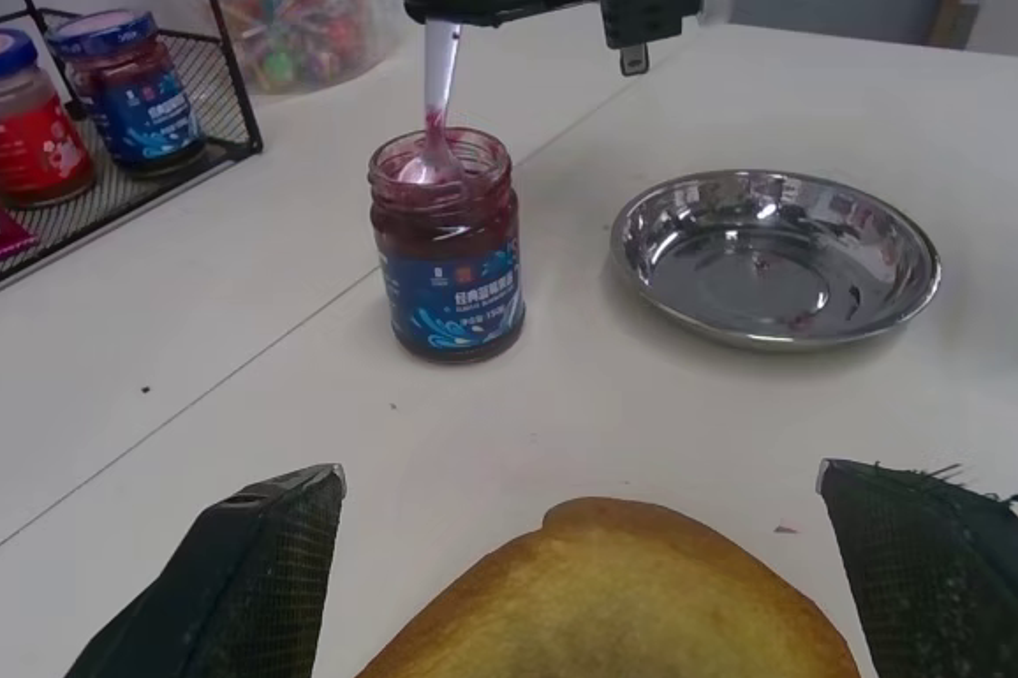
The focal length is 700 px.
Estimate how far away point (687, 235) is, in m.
0.346
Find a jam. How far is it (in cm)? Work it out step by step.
Location: (446, 235)
Endpoints: (379, 250), (517, 241)
Apparent size = sqrt((517 - 379)^2 + (250 - 241)^2) = 138 px
Real size ≈ 5.2 cm
Distance from the camera = focal length * real size / apparent size = 700 * 5.2 / 138 = 26.4 cm
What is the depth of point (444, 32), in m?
0.258
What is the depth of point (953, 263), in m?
0.332
